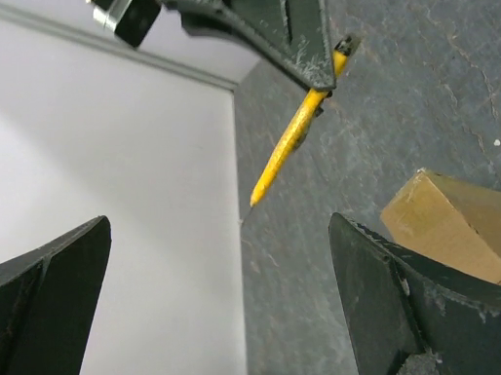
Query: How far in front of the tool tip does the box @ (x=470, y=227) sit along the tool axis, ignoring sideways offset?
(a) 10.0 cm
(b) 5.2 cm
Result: b
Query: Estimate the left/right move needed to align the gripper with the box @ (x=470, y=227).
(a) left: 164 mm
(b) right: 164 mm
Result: b
